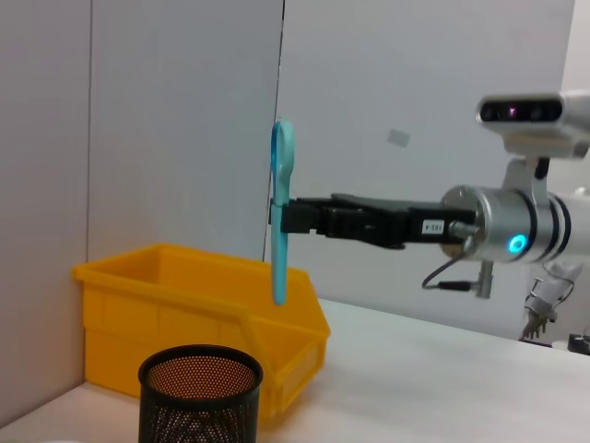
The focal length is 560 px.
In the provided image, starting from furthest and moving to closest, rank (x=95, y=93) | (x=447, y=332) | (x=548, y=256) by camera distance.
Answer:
(x=447, y=332) → (x=95, y=93) → (x=548, y=256)

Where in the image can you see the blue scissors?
(279, 249)

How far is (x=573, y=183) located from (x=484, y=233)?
2192 mm

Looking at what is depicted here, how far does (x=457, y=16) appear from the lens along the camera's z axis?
0.77 m

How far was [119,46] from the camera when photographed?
0.54 m

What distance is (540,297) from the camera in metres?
1.87

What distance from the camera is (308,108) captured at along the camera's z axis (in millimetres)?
857

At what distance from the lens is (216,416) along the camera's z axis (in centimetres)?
34.6

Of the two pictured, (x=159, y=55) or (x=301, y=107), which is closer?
(x=159, y=55)

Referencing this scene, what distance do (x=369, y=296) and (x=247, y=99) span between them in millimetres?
350

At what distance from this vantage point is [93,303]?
1.736 ft

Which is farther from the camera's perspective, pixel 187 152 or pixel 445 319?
pixel 445 319

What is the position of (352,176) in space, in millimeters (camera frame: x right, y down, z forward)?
(97, -72, 850)

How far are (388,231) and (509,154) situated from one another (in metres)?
0.43

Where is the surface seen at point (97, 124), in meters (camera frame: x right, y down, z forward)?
(-0.179, -0.094, 0.530)

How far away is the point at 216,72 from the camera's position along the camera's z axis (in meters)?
0.70

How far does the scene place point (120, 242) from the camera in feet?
1.92

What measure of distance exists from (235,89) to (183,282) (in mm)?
282
